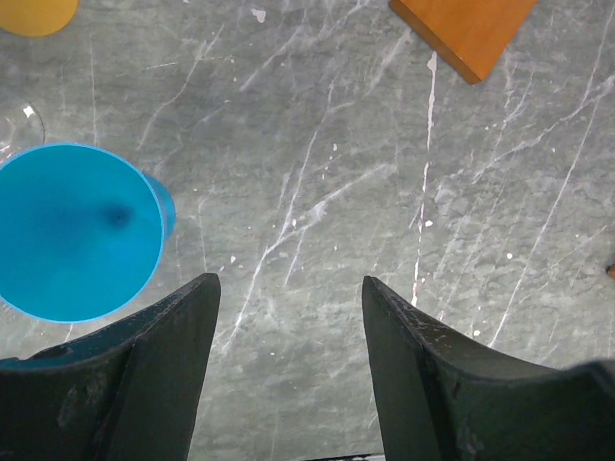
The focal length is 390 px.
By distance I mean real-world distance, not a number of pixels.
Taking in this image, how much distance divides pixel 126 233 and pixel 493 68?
1.312 feet

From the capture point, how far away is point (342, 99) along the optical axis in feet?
1.237

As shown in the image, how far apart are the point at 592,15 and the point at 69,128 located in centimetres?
55.4

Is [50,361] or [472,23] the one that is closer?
[50,361]

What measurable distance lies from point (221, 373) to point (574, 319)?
1.393ft

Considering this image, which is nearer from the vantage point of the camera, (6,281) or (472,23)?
(6,281)

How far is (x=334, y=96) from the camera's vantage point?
375 mm

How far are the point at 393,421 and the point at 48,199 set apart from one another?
21.5 centimetres

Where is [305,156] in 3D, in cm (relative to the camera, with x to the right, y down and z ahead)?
(-0.2, -7.0, 37.3)

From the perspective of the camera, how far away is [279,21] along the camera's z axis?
35.5 cm

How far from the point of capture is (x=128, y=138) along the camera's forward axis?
333mm

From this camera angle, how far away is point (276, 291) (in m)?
0.378

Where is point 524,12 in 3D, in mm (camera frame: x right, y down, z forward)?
(220, -221, 396)

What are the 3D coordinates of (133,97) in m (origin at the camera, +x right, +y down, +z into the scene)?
(-0.148, -0.113, 0.331)

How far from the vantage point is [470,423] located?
0.179 ft

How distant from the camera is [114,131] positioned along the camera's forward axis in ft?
1.081

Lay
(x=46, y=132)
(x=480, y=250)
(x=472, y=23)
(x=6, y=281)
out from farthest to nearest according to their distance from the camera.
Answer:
(x=480, y=250)
(x=472, y=23)
(x=46, y=132)
(x=6, y=281)

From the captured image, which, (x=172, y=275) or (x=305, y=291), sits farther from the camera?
(x=305, y=291)

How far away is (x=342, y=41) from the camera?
0.372 meters

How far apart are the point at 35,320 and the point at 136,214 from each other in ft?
0.415

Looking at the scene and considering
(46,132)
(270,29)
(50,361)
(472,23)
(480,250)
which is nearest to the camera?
(50,361)

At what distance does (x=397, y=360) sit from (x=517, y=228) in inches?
16.34

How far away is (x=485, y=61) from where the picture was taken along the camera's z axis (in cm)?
39.0
